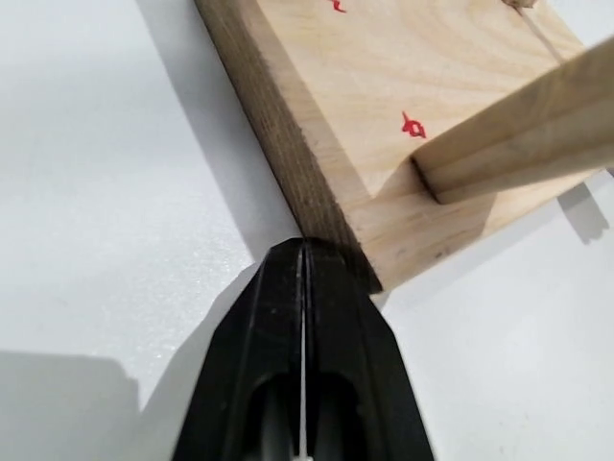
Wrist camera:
- more distant of the seat board at (384, 78) / the point at (546, 178): the seat board at (384, 78)
- point-to-point distance the seat board at (384, 78)–the point at (488, 133): 0.049 meters
- camera-to-point at (346, 109) distance: 0.094 meters
- depth margin the point at (258, 177) over the point at (127, 255): 0.024 meters
- depth of the point at (165, 196): 0.089 meters
